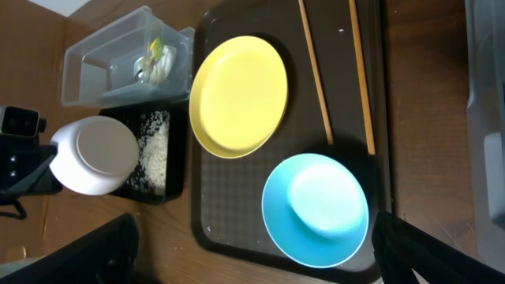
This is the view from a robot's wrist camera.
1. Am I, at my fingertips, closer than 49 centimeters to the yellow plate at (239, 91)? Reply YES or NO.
YES
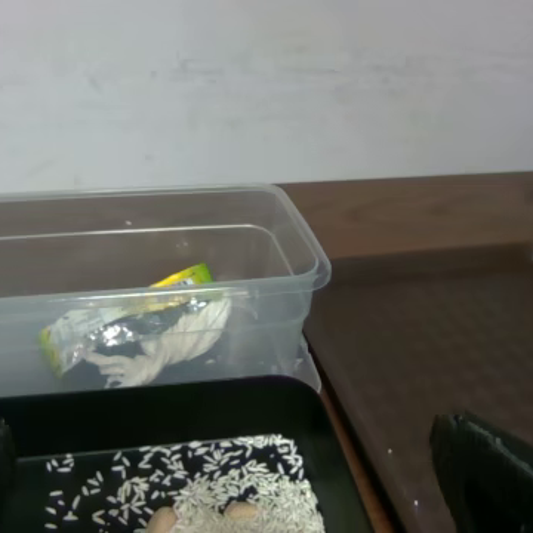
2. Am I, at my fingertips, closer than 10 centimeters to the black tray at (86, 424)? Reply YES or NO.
NO
